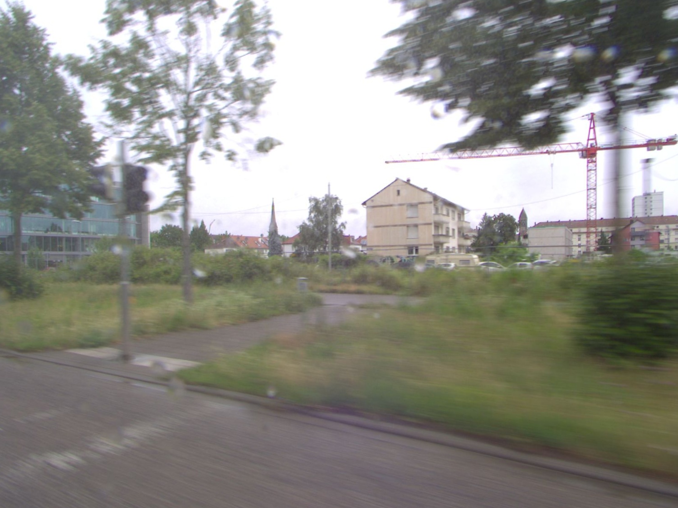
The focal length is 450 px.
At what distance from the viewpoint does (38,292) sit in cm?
1792

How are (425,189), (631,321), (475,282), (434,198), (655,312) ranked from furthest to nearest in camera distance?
(425,189) > (434,198) > (475,282) > (631,321) > (655,312)

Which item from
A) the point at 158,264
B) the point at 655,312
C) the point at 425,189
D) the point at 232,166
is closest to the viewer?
the point at 655,312

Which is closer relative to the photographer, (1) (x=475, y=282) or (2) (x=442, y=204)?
(1) (x=475, y=282)

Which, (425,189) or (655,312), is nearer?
(655,312)

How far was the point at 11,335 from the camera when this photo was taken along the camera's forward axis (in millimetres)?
8704

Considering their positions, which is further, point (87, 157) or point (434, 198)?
point (434, 198)

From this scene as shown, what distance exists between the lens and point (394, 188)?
208 feet

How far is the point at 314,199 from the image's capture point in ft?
229

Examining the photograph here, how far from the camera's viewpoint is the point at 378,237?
64.5 m

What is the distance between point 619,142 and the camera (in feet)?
23.0

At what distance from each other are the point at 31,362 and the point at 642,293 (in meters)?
9.39

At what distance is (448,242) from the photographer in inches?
2518

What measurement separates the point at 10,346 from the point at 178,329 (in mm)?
3118

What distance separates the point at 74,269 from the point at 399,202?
139 feet

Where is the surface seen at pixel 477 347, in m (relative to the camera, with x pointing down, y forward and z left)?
(1.52, 7.51, -2.33)

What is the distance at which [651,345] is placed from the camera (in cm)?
617

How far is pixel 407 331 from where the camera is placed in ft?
27.8

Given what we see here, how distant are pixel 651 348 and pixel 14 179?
21.3 metres

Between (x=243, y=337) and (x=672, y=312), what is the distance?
7169mm

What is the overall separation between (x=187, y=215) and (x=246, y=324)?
3.43 metres

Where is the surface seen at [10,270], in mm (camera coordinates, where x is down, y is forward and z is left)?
(618, 17198, 12852)

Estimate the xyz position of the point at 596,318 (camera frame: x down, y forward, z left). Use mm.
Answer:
(933, 6749, -3877)
